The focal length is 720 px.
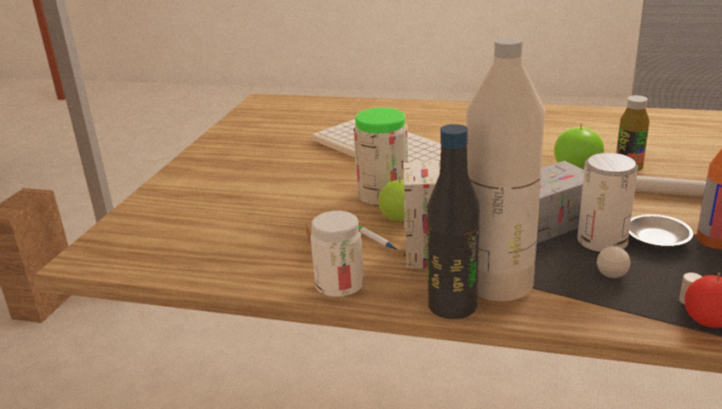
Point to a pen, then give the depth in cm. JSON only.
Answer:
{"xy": [375, 238], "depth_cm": 102.6}

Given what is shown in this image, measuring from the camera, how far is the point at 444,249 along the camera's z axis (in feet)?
2.683

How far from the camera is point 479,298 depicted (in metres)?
0.894

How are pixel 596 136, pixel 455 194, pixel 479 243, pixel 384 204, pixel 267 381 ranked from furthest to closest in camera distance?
pixel 267 381
pixel 596 136
pixel 384 204
pixel 479 243
pixel 455 194

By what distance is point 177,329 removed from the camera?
1.951 meters

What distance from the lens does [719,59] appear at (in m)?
2.075

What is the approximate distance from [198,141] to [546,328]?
837 millimetres

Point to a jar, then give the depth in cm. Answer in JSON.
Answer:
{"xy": [379, 150], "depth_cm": 107.9}

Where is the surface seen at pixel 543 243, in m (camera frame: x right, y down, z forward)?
(0.254, 0.054, 1.000)

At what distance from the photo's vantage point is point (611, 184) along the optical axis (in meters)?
0.917

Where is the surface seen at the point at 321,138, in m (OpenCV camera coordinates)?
(-0.075, -0.125, 1.358)

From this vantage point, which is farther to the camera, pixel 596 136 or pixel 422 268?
pixel 596 136

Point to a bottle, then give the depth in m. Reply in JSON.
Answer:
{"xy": [633, 130], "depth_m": 1.161}

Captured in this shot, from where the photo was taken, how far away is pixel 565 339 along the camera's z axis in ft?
2.696

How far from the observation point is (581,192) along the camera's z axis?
100.4 cm

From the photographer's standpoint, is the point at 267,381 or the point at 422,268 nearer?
the point at 422,268

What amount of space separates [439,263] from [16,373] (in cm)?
142.7

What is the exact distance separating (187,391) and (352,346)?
0.422 meters

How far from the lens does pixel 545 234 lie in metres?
1.001

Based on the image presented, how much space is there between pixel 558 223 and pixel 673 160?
1.150ft

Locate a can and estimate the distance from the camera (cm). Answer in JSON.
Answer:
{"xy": [607, 201], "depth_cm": 92.9}
